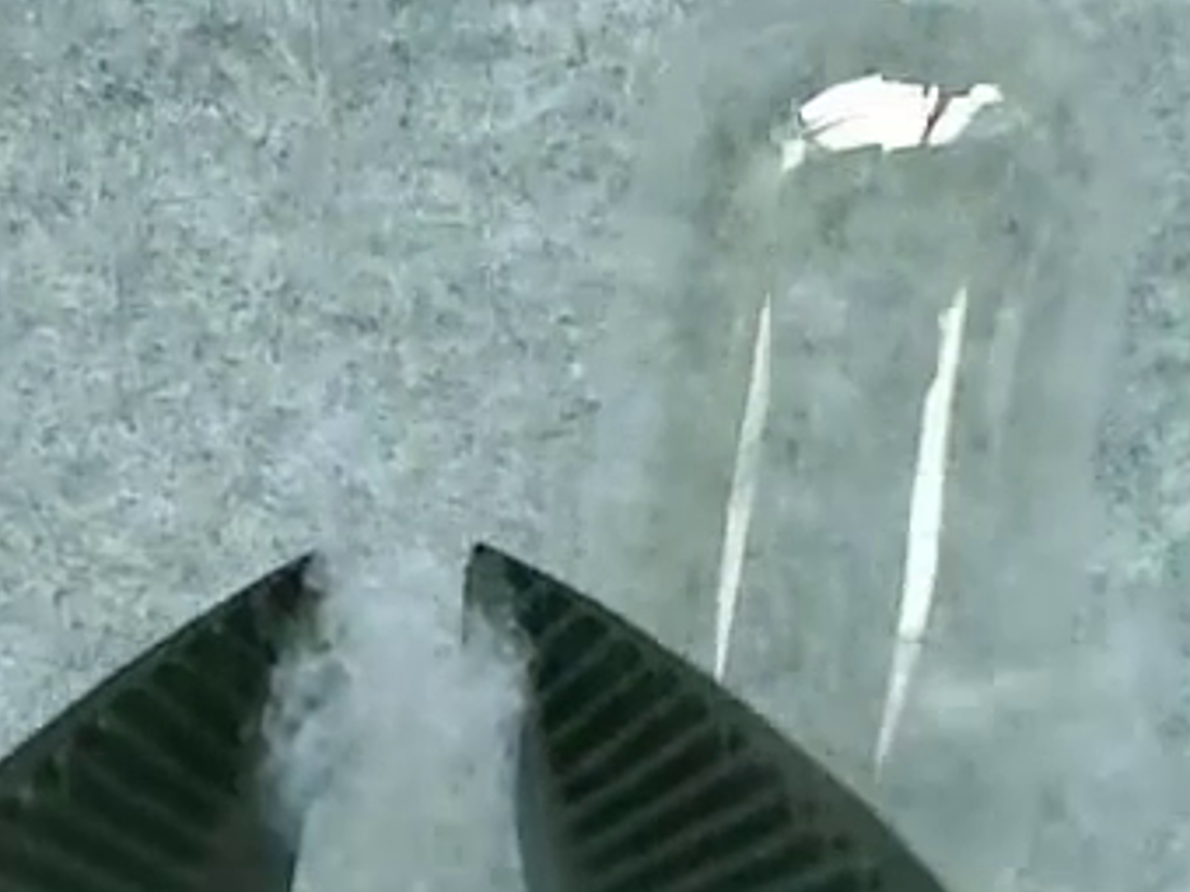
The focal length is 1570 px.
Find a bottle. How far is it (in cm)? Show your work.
Location: (873, 295)
Edges: (619, 337), (1112, 349)
Apparent span = sqrt((1112 - 619)^2 + (349 - 337)^2) = 493 px
True span ≈ 4.8 cm
Distance = focal length * true span / apparent span = 1570 * 4.8 / 493 = 15.3 cm
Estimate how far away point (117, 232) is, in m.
0.170
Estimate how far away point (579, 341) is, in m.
0.163
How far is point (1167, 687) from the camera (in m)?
0.158
